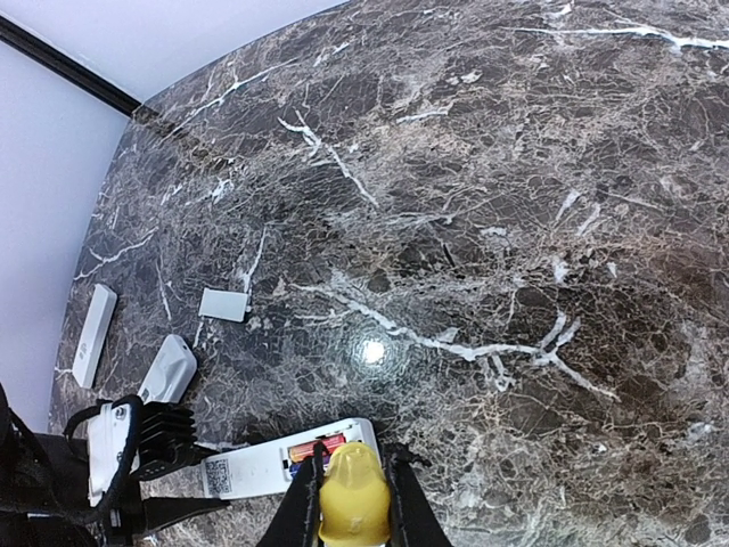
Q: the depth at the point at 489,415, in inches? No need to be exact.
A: about 8in
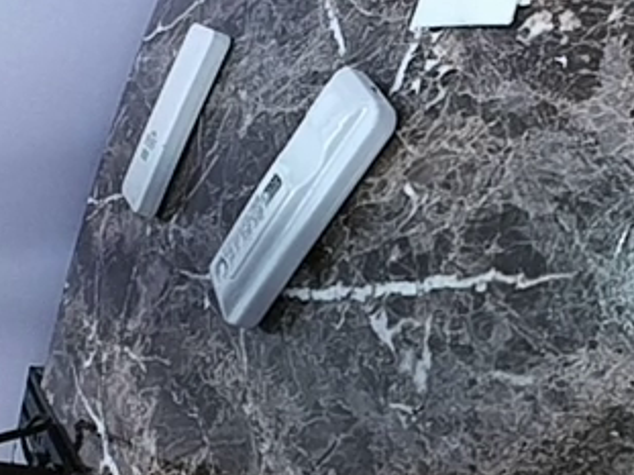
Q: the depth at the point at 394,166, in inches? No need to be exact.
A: about 11in
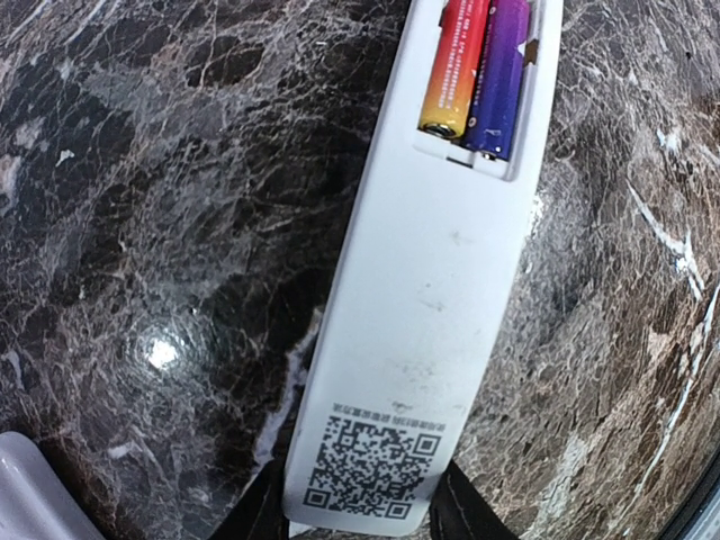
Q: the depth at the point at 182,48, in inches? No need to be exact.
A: about 3in
